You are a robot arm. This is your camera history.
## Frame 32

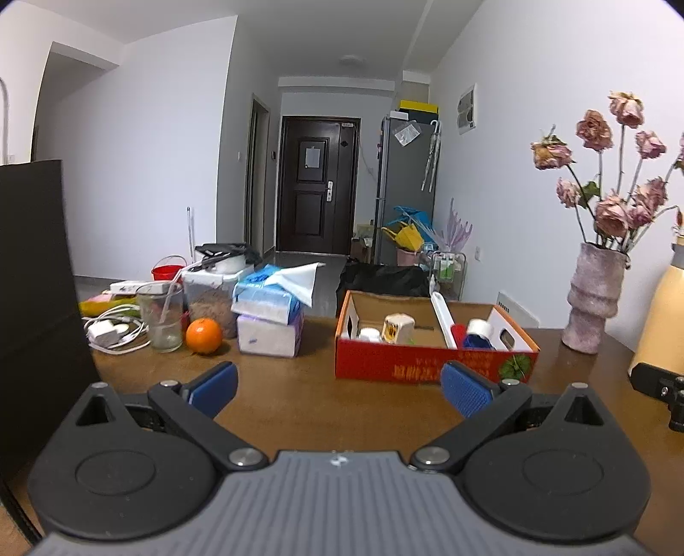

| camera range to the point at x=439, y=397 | 43.8 centimetres |
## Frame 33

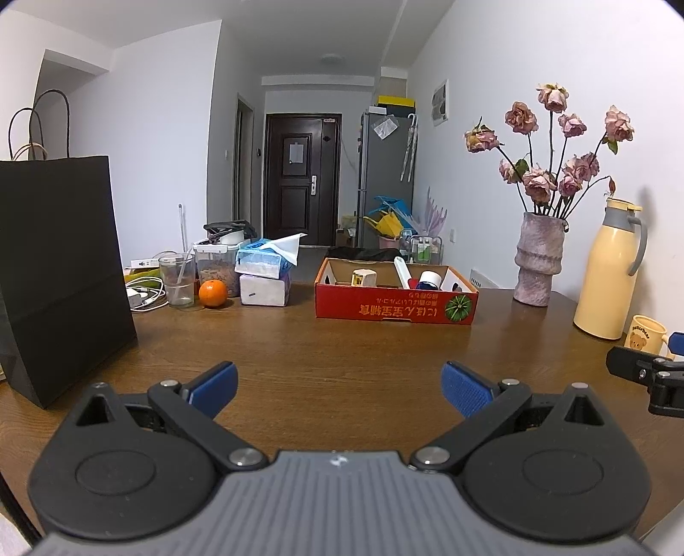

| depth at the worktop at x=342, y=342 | 54.1 centimetres |
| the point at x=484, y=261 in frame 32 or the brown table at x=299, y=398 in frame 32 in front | the brown table at x=299, y=398 in frame 32 |
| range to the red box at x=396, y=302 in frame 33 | 61.5 centimetres |
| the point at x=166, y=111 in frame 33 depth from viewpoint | 237.1 centimetres |
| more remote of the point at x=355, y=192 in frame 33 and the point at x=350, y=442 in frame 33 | the point at x=355, y=192 in frame 33 |
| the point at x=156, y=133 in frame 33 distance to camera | 242.3 centimetres |
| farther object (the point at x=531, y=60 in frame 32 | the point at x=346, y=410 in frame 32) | the point at x=531, y=60 in frame 32 |
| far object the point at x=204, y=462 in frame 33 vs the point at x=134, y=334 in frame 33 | the point at x=134, y=334 in frame 33 |
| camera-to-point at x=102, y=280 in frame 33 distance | 40.8 centimetres |
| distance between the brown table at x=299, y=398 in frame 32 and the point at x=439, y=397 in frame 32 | 20.4 centimetres |
